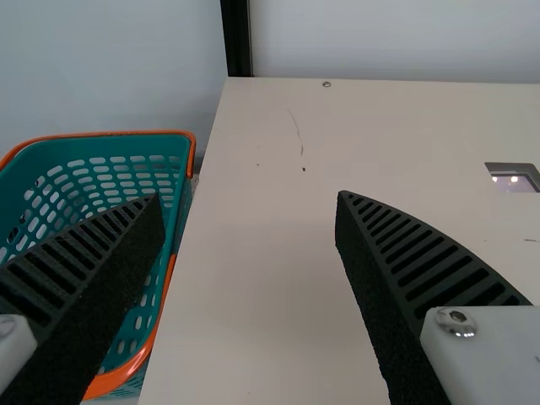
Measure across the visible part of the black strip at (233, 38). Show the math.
Actual span: about 3.9 cm
Edges: (224, 39), (249, 37)
Apparent span = sqrt((249 - 224)^2 + (39 - 37)^2) = 25 px
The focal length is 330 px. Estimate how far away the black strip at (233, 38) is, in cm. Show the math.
Distance from the camera = focal length * actual span / apparent span = 330 * 3.9 / 25 = 51.5 cm
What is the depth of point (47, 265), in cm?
8.7
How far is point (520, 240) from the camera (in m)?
0.336
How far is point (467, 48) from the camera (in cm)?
56.3
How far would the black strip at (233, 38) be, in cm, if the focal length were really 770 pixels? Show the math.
Distance from the camera = focal length * actual span / apparent span = 770 * 3.9 / 25 = 120.1 cm
